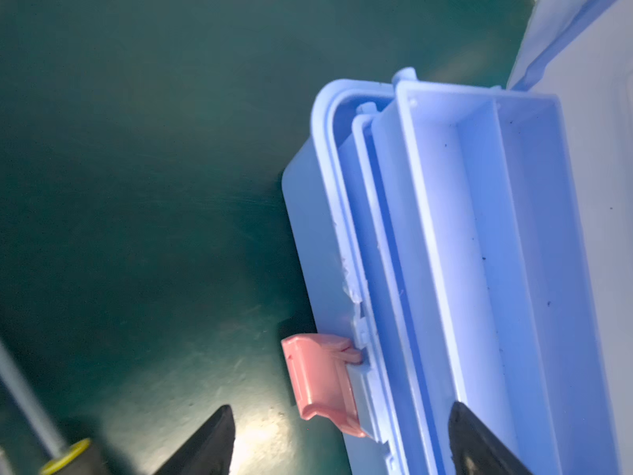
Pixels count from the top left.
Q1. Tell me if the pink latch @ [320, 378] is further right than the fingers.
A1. no

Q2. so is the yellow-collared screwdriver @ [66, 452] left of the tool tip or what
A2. yes

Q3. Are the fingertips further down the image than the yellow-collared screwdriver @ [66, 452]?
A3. No.

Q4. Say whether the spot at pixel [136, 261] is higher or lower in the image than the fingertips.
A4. The spot at pixel [136, 261] is higher in the image.

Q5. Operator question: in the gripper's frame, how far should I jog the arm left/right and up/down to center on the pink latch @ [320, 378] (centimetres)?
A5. You'd move 1.0 cm left and 3.0 cm down.

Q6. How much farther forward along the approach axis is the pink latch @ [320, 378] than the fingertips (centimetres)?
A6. Still 3.6 cm.

